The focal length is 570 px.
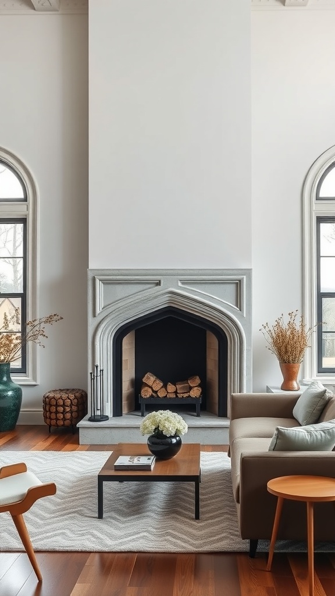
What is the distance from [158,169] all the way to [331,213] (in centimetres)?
202

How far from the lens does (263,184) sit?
6305 millimetres

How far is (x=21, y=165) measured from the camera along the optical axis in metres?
6.40

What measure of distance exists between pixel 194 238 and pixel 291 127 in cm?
174

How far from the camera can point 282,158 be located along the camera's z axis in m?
6.30

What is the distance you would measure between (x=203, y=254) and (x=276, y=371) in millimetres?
1570

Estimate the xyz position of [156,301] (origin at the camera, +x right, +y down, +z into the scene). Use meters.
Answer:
(-0.12, 0.04, 5.81)

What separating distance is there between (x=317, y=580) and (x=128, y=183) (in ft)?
13.6

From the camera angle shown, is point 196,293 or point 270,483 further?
point 196,293

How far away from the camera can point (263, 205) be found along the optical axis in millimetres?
6305

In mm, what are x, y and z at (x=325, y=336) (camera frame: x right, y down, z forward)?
(1775, 433, 6383)

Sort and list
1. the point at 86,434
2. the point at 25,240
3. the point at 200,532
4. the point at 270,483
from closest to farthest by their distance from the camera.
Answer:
1. the point at 270,483
2. the point at 200,532
3. the point at 86,434
4. the point at 25,240

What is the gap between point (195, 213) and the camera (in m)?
5.82

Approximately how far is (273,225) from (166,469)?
350 cm

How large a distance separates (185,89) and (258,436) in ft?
12.1

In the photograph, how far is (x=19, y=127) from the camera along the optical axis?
6.39 meters

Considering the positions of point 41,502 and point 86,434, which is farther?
point 86,434

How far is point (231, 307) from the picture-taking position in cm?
577

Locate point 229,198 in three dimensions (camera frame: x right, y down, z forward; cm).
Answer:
(63, -102, 582)

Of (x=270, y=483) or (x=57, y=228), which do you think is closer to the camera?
(x=270, y=483)

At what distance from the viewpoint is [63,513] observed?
3654 millimetres

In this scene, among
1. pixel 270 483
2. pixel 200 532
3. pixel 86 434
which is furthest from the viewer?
pixel 86 434

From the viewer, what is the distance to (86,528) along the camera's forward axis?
3400mm
